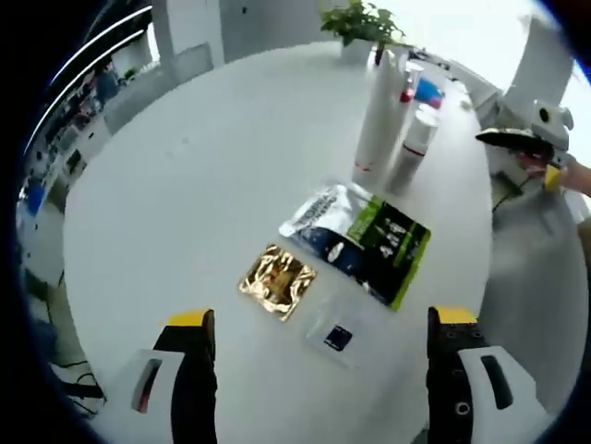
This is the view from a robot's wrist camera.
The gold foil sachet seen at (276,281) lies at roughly twenty centimetres from the camera.
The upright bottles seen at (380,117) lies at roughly sixteen centimetres from the camera.
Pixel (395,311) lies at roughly eighteen centimetres from the camera.
